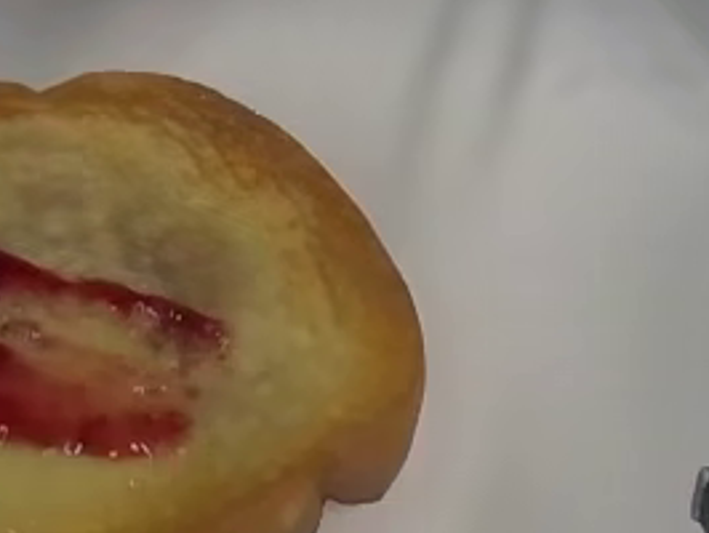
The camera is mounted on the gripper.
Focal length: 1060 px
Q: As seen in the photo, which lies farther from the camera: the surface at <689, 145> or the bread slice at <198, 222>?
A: surface at <689, 145>
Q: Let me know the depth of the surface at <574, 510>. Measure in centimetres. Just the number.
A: 18.8
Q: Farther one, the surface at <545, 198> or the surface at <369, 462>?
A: surface at <545, 198>
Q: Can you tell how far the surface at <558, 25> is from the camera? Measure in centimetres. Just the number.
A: 28.7
